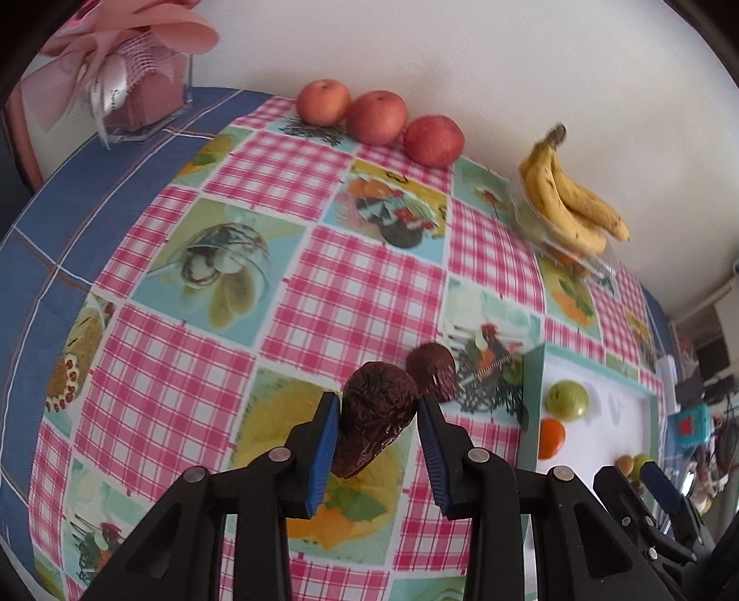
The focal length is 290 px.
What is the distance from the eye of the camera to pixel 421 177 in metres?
0.324

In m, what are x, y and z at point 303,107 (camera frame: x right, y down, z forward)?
(-0.083, -0.245, 0.299)

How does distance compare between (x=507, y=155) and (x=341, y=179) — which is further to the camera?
(x=507, y=155)

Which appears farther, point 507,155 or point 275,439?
point 507,155

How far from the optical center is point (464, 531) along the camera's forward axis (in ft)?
0.495

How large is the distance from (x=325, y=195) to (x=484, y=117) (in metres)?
0.275

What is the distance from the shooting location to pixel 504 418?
0.666 feet

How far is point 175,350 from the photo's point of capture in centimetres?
16.2

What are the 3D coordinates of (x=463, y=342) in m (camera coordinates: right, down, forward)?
(0.077, 0.034, 0.227)

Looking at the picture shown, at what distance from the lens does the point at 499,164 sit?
0.384m

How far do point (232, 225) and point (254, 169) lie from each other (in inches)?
2.99

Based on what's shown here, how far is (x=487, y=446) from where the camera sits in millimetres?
188

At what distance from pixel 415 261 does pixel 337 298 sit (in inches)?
3.09

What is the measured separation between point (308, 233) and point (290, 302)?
2.57 inches

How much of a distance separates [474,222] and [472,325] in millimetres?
130

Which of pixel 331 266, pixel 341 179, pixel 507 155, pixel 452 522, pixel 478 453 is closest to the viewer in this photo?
pixel 478 453

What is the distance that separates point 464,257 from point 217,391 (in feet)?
0.782

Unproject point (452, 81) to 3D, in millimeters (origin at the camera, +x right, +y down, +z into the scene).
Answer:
(111, -305, 303)

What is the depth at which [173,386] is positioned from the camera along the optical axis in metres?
0.151

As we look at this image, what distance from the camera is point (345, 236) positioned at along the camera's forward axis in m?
0.241

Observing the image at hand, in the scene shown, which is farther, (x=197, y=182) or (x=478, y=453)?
(x=197, y=182)

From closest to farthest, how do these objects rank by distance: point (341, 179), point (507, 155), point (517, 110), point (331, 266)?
1. point (331, 266)
2. point (341, 179)
3. point (517, 110)
4. point (507, 155)

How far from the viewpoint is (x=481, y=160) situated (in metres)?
0.388
